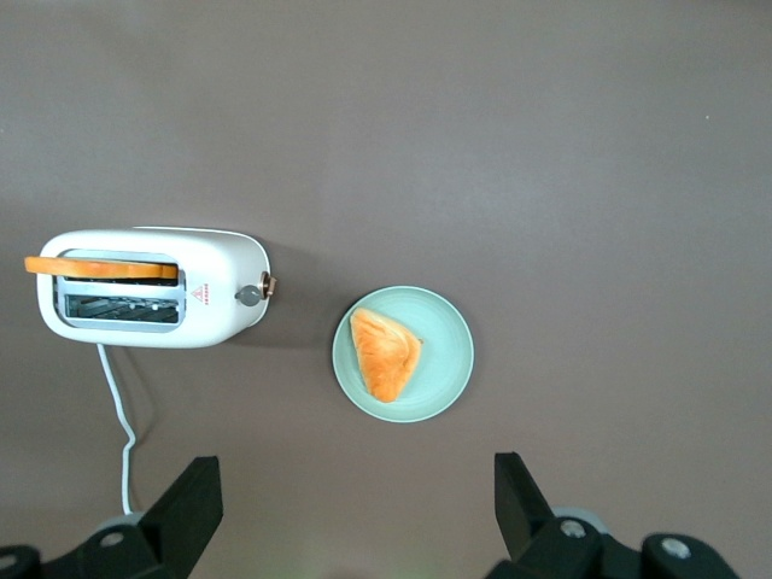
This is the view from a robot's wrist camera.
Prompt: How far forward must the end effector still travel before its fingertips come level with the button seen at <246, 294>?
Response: 0.376 m

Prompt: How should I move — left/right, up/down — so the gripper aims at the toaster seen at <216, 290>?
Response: 0.185 m left / 0.008 m up

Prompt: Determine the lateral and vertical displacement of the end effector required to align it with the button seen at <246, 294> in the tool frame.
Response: 0.157 m left / 0.000 m up

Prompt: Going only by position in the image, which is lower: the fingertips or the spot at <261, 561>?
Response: the spot at <261, 561>

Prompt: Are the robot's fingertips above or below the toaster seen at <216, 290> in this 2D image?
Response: below

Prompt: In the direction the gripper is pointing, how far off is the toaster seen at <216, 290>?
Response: 0.359 m

